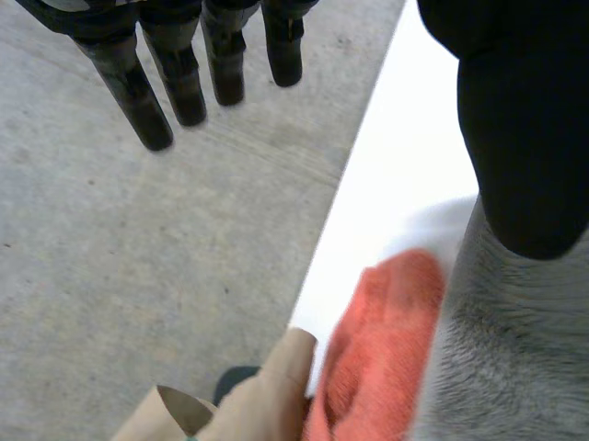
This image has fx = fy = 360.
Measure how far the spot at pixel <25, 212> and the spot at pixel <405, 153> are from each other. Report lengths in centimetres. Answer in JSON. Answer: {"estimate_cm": 46.2}
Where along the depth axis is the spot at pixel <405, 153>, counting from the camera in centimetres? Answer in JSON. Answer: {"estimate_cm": 35.6}
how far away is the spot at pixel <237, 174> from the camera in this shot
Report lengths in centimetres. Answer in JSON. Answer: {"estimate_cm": 51.8}
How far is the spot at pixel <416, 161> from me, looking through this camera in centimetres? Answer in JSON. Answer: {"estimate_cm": 32.7}
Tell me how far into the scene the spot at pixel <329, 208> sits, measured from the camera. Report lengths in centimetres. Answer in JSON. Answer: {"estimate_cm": 54.9}
